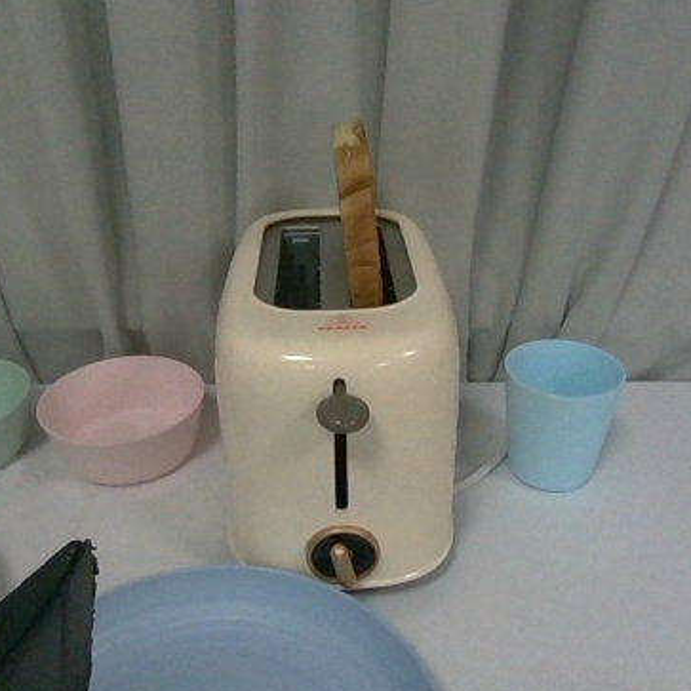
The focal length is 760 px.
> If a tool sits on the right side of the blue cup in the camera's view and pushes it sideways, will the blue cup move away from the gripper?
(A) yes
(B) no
B
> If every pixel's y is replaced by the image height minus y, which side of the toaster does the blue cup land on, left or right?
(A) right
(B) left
A
